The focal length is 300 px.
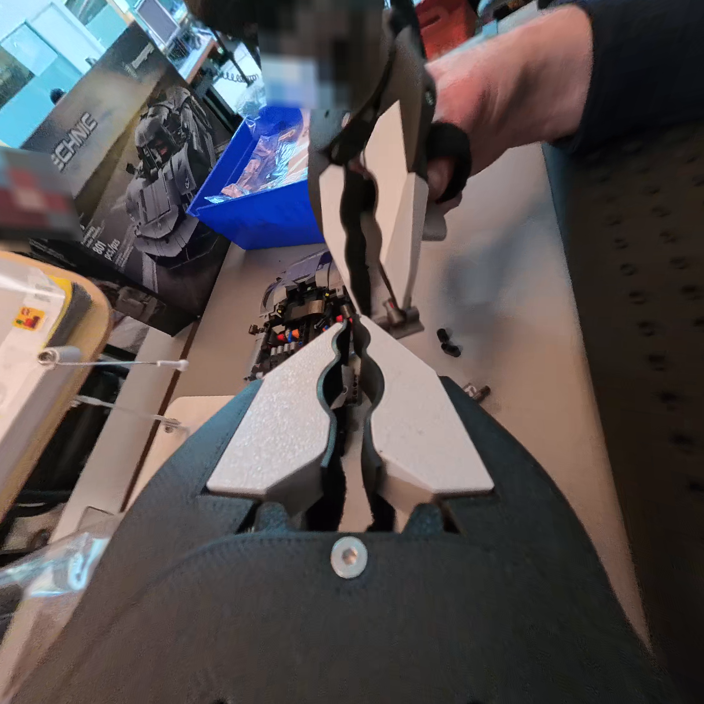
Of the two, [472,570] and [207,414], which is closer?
[472,570]

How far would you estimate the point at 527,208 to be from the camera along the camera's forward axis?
0.274m

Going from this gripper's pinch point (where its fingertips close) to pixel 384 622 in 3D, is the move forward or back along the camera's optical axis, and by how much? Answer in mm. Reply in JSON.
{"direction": "back", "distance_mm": 109}

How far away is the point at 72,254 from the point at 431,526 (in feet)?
1.688

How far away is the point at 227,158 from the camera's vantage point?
48.4 cm

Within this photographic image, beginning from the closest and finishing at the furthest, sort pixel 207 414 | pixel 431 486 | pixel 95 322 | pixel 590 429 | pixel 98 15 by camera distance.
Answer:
pixel 431 486
pixel 590 429
pixel 95 322
pixel 207 414
pixel 98 15

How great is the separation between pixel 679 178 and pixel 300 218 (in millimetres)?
334

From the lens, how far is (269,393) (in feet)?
0.292

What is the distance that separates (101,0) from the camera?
438.3cm

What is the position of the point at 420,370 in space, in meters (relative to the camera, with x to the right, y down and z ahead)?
(0.023, 0.006, 0.098)

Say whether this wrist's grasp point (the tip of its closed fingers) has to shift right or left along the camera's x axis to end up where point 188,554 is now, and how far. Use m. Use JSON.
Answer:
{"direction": "left", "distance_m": 0.029}

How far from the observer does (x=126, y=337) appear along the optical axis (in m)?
2.495

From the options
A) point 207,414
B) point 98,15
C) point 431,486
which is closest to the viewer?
point 431,486

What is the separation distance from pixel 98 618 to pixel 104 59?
2.147 ft

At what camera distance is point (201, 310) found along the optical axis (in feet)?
1.674

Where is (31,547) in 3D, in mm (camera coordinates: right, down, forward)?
(-1773, 1085, 1635)

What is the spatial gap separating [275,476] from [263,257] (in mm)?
471

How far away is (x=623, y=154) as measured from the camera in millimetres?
227

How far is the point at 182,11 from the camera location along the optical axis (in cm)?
303.7

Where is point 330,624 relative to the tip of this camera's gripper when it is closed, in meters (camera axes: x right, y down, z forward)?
(-0.003, 0.054, -0.110)

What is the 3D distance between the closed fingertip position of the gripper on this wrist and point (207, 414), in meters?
0.308

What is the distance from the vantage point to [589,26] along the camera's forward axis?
18.3 centimetres

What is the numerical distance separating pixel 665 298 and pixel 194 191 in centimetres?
62.3

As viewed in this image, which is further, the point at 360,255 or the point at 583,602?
the point at 360,255

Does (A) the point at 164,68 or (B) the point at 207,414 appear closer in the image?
(B) the point at 207,414

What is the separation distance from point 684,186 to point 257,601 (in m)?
0.317

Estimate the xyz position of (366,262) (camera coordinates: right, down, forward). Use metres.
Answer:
(0.009, -0.055, 0.181)
